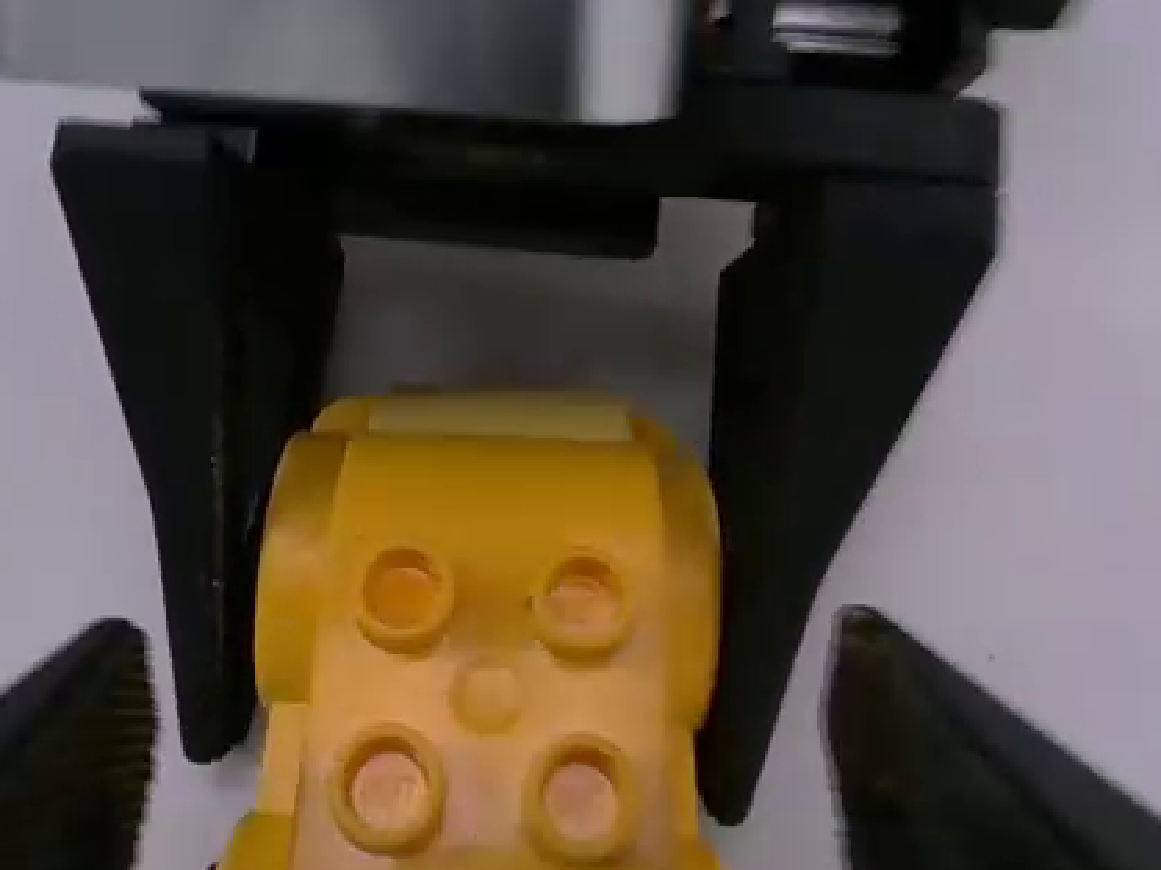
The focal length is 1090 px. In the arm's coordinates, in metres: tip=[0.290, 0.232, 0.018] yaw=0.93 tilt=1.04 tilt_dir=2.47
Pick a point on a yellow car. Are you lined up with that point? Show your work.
Yellow car: at (489, 696)
Where the gripper would land if lowered straight down: (487, 674)
Offset right in the image: about 0.000 m
Offset up in the image: about -0.001 m
Image right, in the arm's axes = (cos(yaw), sin(yaw)) = (cos(0.93), sin(0.93)) = (0.598, 0.802)
Image up, in the arm's axes = (-sin(yaw), cos(yaw)) = (-0.802, 0.598)
Move = offset right * image right + offset up * image up = 0.000 * (0.598, 0.802) + (-0.001) * (-0.802, 0.598) = (0.001, -0.001) m
Goal = tip + move = (0.290, 0.232) + (0.001, -0.001) = (0.291, 0.231) m
Length of the move = sqrt(0.001^2 + (-0.001)^2) = 0.001 m
Lined up (within 0.02 m)? 0.001 < 0.02, so yes
